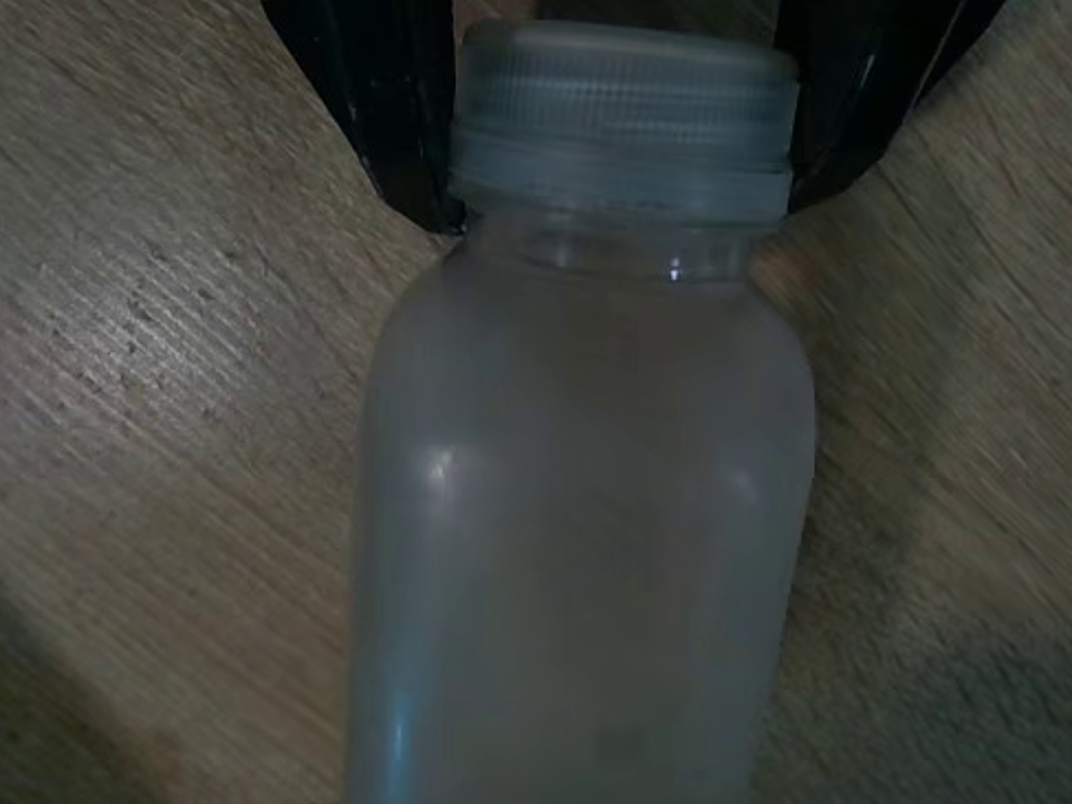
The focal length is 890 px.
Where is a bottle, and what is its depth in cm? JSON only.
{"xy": [588, 424], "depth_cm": 8.9}
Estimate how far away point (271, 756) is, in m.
0.16
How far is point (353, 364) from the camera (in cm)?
13.6
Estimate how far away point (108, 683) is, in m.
0.16
